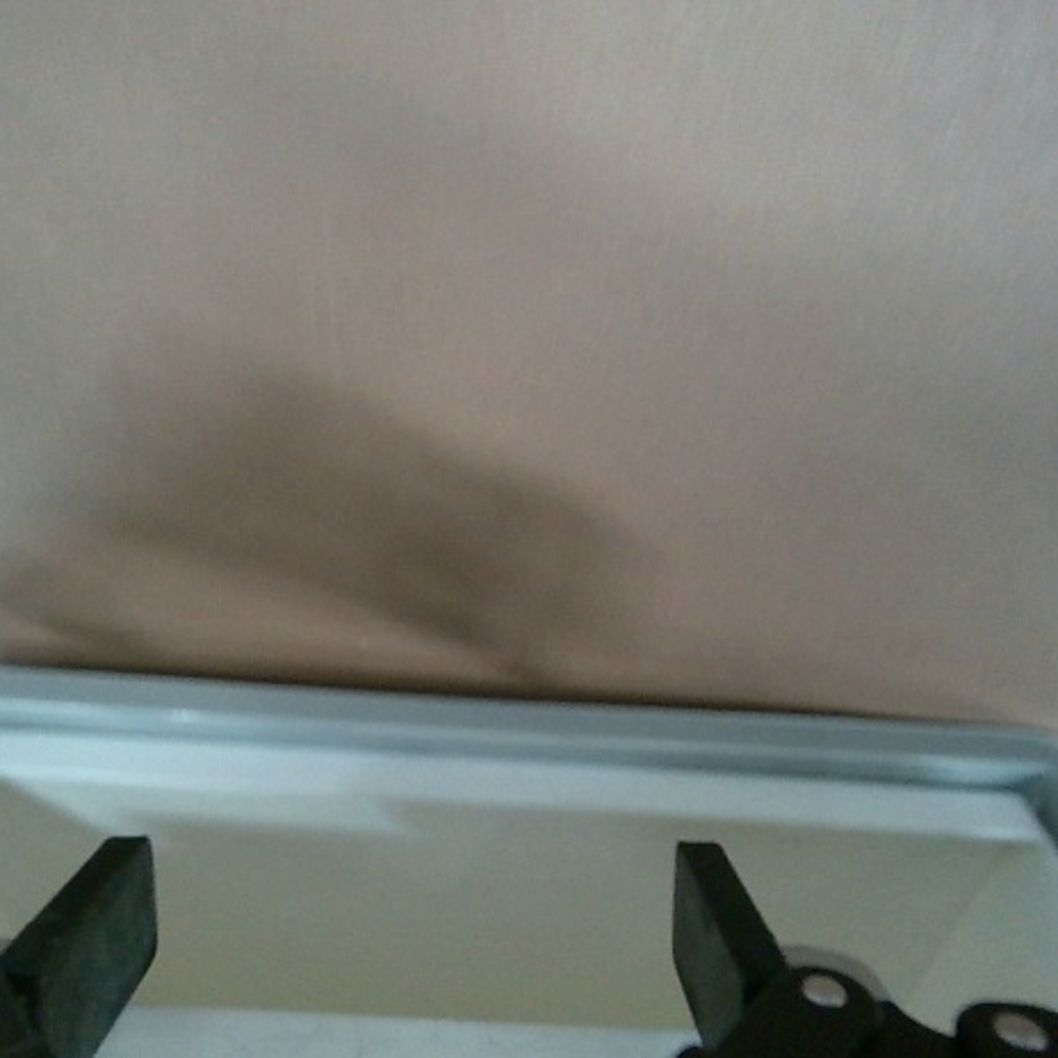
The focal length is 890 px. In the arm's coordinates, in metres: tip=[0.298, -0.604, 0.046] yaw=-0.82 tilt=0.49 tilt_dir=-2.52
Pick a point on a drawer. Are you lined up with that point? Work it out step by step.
Drawer: pixel (486, 755)
Where the gripper would land: (414, 891)
Gap right in the picture ~ 0.012 m
Gap up in the picture ~ -0.002 m
Picture right, in the arm's axes = (cos(yaw), sin(yaw)) = (cos(-0.82), sin(-0.82)) = (0.682, -0.731)
Picture up, in the arm's axes = (-sin(yaw), cos(yaw)) = (0.731, 0.682)
Move = gap right * picture right + gap up * picture up = 0.012 * (0.682, -0.731) + (-0.002) * (0.731, 0.682) = (0.007, -0.010) m
Goal = tip + move = (0.298, -0.604) + (0.007, -0.010) = (0.305, -0.614) m
Length of the move = sqrt(0.007**2 + (-0.010)**2) = 0.012 m
Lined up (within 0.02 m)? 0.012 < 0.02, so yes
